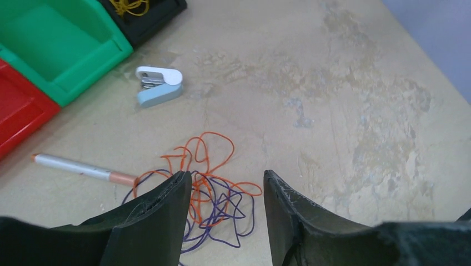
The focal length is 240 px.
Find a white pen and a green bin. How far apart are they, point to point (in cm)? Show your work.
White pen: at (46, 160), depth ≈ 28.2 cm
Green bin: at (64, 44), depth ≈ 34.4 cm
Gap in the image plane ≈ 16.5 cm
Depth gap = 34.4 − 28.2 = 6.2 cm
Straight-line distance = √(gap in the image plane² + depth gap²) = √(16.5² + 6.2²) = 17.6 cm
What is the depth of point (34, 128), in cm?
27.4
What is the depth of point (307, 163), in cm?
35.6
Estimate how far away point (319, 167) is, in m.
0.36
